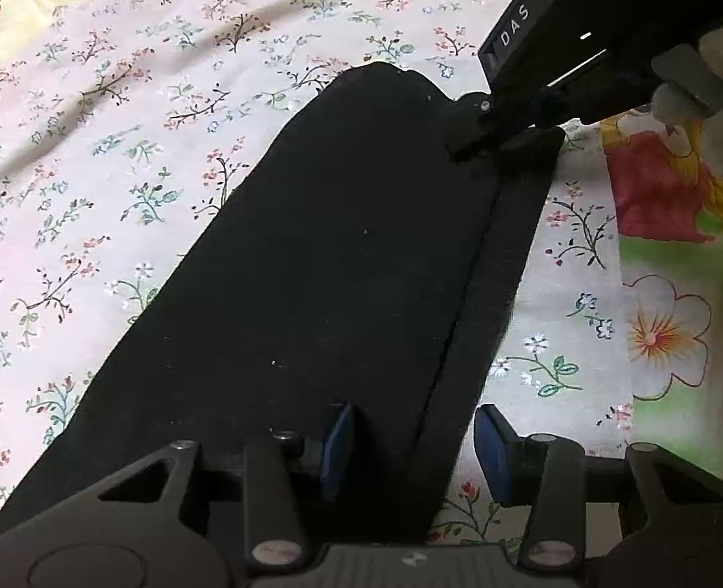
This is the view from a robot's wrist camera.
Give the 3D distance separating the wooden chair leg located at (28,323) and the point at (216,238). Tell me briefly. This photo doesn't show any wooden chair leg.
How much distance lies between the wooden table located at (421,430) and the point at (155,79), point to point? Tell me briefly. I can't spot any wooden table.
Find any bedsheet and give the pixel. (64,152)
